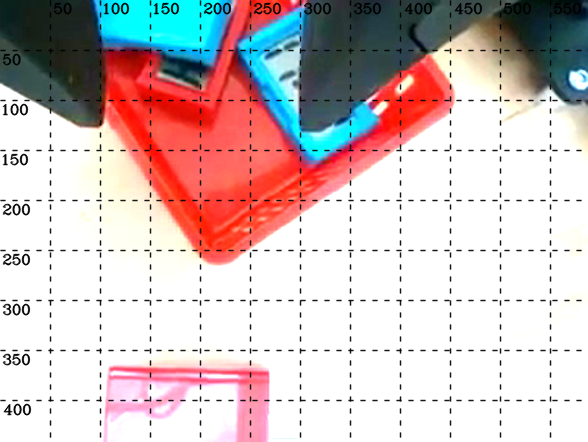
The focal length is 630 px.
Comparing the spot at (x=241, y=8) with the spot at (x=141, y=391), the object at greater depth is the spot at (x=241, y=8).
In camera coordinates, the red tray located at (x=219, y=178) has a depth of 11 inches.
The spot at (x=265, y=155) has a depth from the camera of 11 inches.
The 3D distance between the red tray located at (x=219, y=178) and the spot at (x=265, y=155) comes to 1 inch.
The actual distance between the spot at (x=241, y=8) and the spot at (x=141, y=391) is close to 7 inches.
